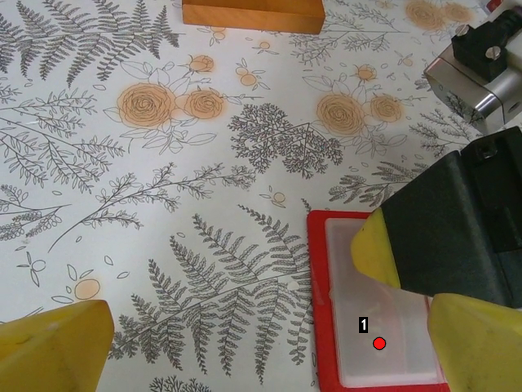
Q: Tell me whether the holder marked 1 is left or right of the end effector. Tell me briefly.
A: I'd say right.
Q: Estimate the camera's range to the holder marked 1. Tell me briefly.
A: The depth is 18.2 cm.
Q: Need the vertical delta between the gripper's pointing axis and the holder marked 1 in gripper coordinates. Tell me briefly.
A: Around 8.3 cm down, I think.
